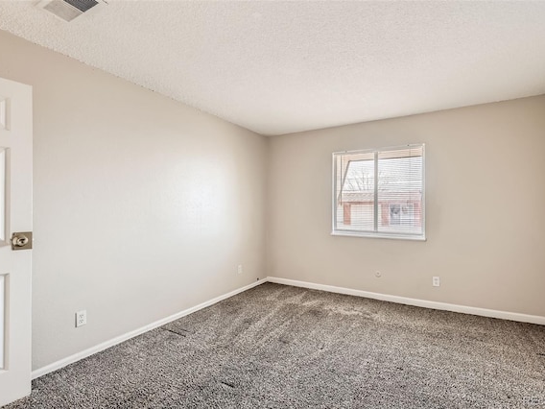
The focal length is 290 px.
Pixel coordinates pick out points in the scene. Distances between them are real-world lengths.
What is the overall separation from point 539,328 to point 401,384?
201 centimetres

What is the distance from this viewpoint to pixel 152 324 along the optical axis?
3.01 metres

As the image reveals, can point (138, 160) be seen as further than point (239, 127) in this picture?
No

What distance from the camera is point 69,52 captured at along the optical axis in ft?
7.64

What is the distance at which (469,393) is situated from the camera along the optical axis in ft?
6.37

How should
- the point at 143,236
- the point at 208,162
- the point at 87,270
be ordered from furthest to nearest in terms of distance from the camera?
1. the point at 208,162
2. the point at 143,236
3. the point at 87,270

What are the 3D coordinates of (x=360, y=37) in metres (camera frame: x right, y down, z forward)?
(0.62, -1.17, 2.04)

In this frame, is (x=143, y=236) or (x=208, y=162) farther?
(x=208, y=162)

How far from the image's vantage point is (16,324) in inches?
75.9

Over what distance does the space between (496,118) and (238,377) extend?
373 centimetres

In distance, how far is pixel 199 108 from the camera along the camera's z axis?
11.6 feet

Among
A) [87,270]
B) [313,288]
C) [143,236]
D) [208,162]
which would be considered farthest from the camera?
[313,288]

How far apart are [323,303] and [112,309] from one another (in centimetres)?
241

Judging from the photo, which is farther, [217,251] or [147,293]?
[217,251]

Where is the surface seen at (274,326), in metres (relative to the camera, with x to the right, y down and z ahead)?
(0.03, 1.28, 3.07)

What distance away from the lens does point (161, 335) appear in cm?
285

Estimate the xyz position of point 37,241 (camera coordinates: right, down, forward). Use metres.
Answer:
(-1.73, 0.27, 2.20)

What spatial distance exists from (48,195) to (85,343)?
1251 mm

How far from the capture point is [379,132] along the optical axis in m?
3.96

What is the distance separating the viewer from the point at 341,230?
4.32 meters

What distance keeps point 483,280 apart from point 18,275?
14.2 feet

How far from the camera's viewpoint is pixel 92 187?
8.34ft

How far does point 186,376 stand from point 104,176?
5.92ft
